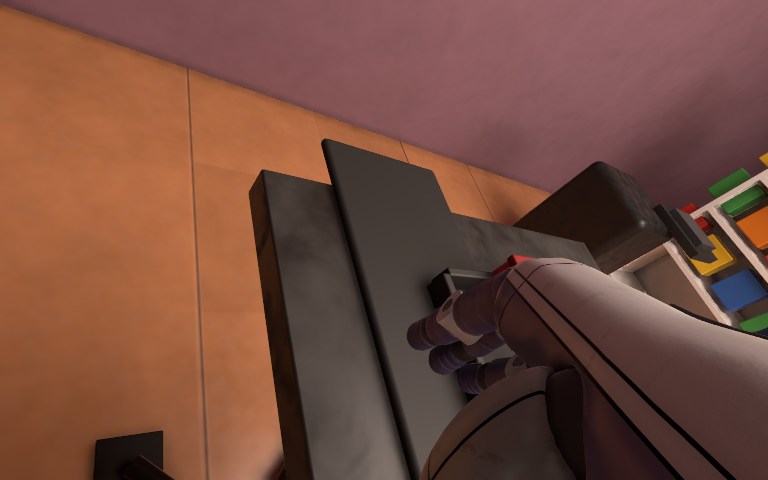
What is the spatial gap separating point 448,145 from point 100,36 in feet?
5.564

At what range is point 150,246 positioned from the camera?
1.138m

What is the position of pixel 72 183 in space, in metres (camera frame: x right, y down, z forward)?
(-0.831, -0.151, 1.113)

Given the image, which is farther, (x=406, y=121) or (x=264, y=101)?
(x=406, y=121)

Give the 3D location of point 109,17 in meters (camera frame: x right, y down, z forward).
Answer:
(-0.932, -0.756, 1.416)

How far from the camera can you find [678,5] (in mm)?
2036

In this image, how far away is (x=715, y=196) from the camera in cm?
248.6

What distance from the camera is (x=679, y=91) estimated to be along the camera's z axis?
8.563ft

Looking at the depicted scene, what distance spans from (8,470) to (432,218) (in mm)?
910

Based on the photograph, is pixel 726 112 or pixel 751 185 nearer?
pixel 751 185

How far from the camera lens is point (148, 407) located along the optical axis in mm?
924

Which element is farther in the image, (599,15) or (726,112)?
(726,112)

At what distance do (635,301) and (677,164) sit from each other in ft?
13.553

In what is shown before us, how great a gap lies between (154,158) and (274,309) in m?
1.262

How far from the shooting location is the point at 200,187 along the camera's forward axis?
4.420 feet

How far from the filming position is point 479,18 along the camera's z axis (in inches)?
70.90

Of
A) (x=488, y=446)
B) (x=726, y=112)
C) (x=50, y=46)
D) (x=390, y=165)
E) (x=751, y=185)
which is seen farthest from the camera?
(x=726, y=112)

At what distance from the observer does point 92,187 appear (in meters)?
1.138

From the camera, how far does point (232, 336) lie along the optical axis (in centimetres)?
112.7

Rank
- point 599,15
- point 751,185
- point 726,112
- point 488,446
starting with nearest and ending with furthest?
point 488,446, point 599,15, point 751,185, point 726,112

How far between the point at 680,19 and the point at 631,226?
119.4 centimetres

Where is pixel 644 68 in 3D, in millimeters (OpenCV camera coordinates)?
(1466, -965, 2347)

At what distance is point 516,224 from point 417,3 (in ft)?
3.896
